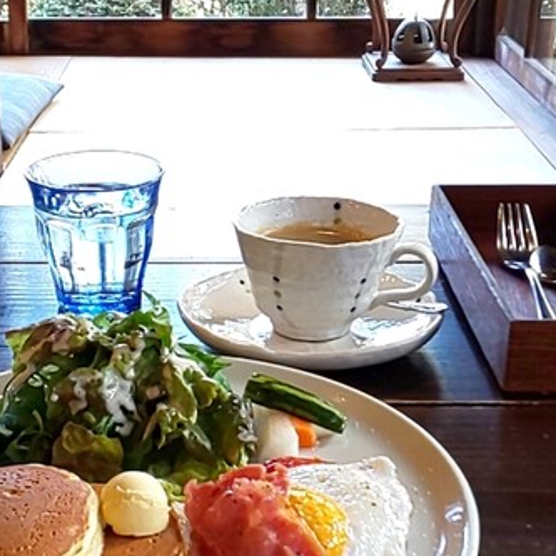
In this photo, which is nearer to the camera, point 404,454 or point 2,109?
point 404,454

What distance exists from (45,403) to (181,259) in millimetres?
470

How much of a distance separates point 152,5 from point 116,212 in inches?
151

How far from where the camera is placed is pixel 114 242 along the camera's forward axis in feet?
3.33

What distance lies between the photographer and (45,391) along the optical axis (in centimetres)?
76

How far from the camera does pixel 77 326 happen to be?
0.79 metres

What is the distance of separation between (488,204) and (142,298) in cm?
40

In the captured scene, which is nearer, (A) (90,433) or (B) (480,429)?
(A) (90,433)

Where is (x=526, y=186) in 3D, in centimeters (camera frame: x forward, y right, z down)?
(124, 26, -10)

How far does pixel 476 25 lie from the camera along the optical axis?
4.73 meters

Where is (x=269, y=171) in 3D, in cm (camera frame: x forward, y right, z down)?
(315, -2, -29)

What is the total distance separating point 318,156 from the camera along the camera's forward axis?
10.8 ft

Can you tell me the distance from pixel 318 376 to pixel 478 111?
3088 millimetres

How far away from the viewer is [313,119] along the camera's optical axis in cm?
370

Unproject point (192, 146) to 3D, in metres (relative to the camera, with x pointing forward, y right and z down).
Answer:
(3.37, -0.25, -0.38)

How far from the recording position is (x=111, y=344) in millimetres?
777

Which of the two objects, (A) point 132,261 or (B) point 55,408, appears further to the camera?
(A) point 132,261

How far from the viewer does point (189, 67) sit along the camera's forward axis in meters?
4.48

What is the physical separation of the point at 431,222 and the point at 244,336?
0.32 m

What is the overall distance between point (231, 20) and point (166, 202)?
6.67 ft

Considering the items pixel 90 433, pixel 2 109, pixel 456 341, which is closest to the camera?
pixel 90 433

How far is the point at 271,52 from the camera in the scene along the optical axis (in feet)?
15.5

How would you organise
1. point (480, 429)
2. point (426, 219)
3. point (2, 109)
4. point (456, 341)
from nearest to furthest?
point (480, 429), point (456, 341), point (426, 219), point (2, 109)
